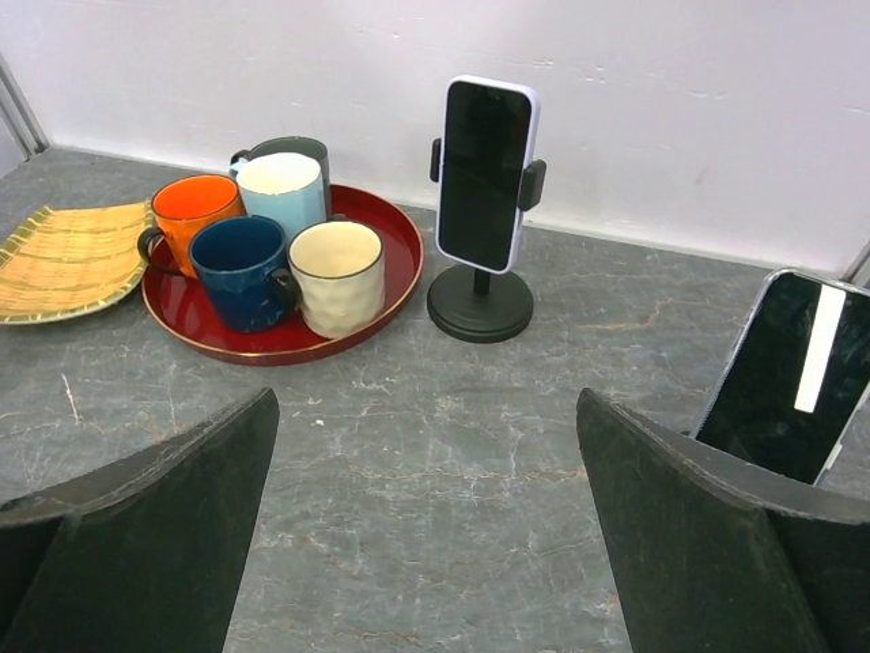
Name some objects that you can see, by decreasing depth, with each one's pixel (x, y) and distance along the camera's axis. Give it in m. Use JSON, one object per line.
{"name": "dark gray mug", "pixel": [314, 148], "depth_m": 0.619}
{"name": "yellow leaf-shaped plate", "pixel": [65, 264], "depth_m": 0.594}
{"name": "red round tray", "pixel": [180, 305], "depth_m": 0.558}
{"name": "black phone stand", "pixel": [468, 304], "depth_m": 0.551}
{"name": "dark blue mug", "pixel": [241, 263], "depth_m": 0.546}
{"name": "orange mug", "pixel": [182, 208], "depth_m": 0.541}
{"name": "light blue mug", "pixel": [284, 188], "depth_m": 0.514}
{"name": "white mug", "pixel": [337, 267], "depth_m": 0.476}
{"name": "smartphone", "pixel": [490, 134], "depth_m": 0.394}
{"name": "smartphone", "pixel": [795, 378], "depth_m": 0.319}

